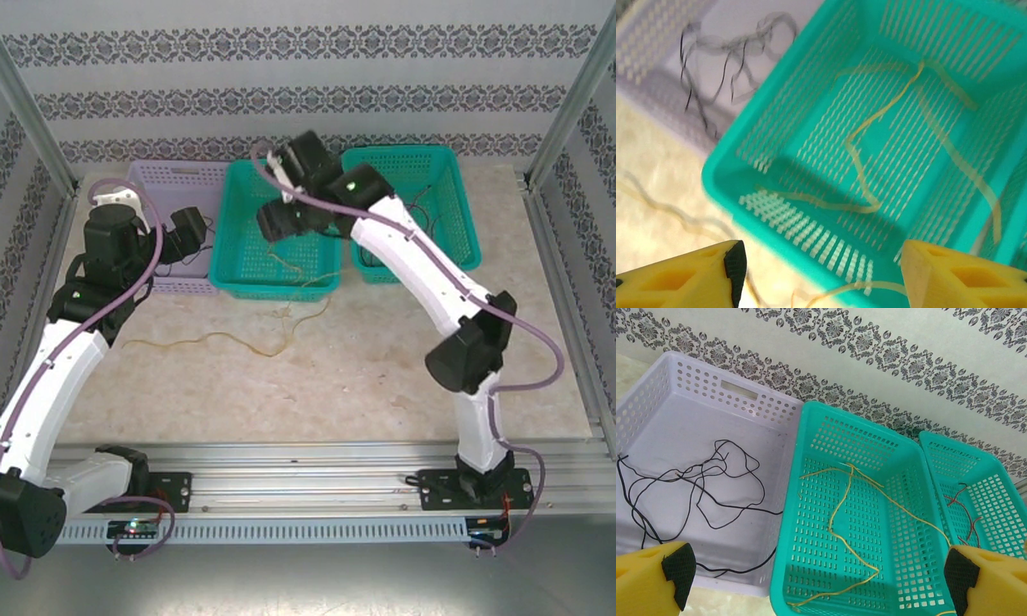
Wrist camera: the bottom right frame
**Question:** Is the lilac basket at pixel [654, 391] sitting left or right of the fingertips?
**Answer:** left

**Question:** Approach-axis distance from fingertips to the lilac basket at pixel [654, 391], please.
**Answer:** 34.4 centimetres

